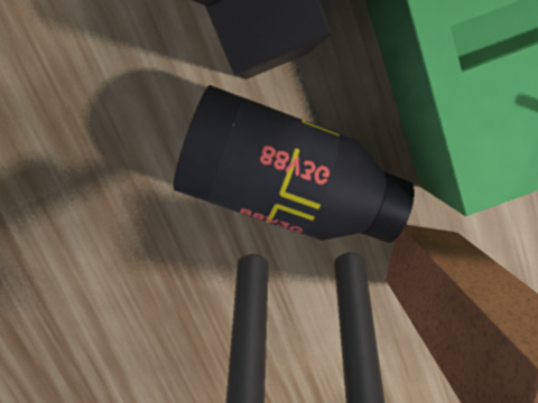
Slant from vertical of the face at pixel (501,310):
0 degrees
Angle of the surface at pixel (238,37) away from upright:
90 degrees
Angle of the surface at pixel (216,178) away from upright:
69 degrees
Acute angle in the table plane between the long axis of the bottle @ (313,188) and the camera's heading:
69 degrees
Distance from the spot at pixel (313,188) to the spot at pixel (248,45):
0.07 meters
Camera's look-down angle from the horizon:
76 degrees
